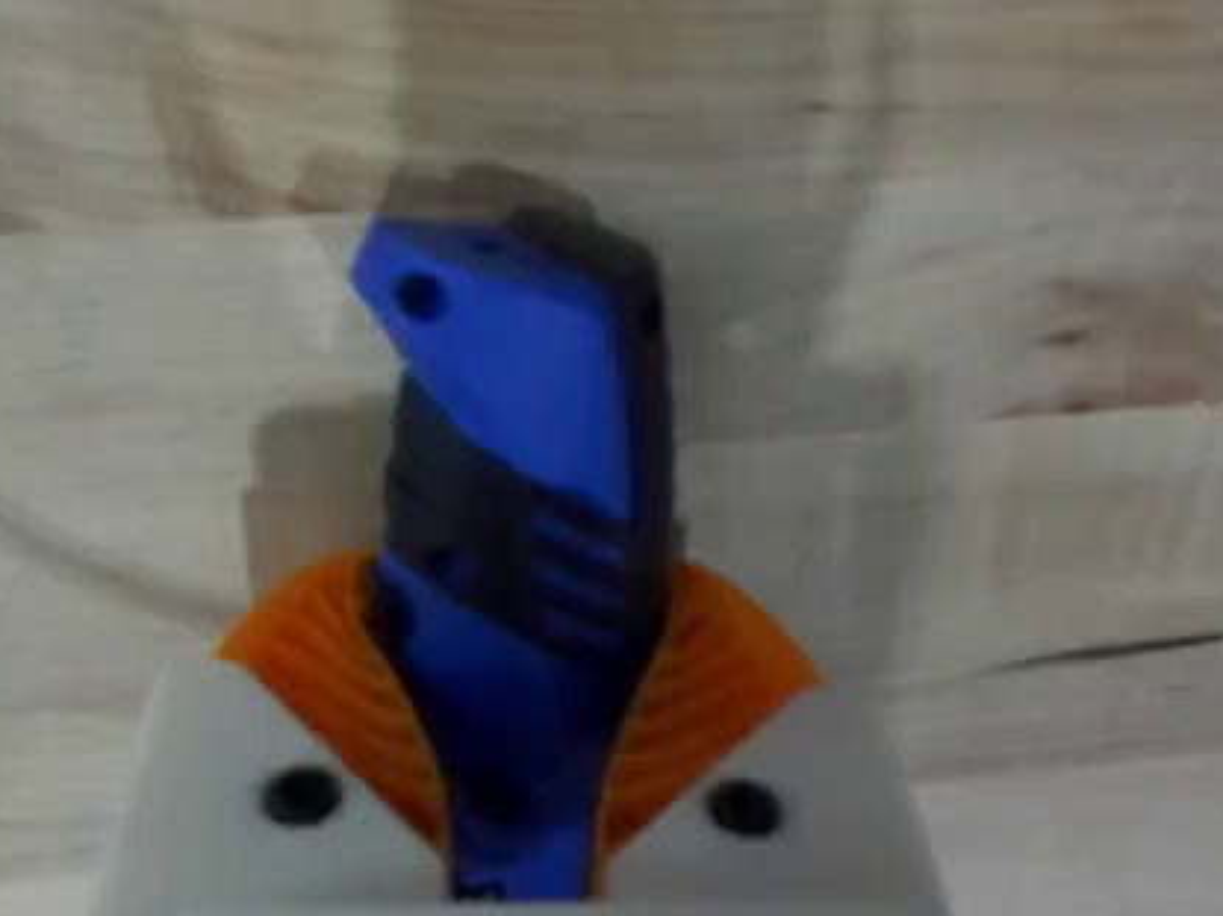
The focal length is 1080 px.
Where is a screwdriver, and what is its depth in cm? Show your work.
Pixel: (514, 384)
Opposite edges: (377, 561), (671, 543)
Size in pixels = sqrt((671 - 377)^2 + (561 - 543)^2) = 295 px
Actual size ≈ 5.0 cm
Distance = focal length * actual size / size in pixels = 1080 * 5.0 / 295 = 18.3 cm
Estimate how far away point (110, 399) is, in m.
0.176
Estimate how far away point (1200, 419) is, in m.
0.202
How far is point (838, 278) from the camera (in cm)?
18.0
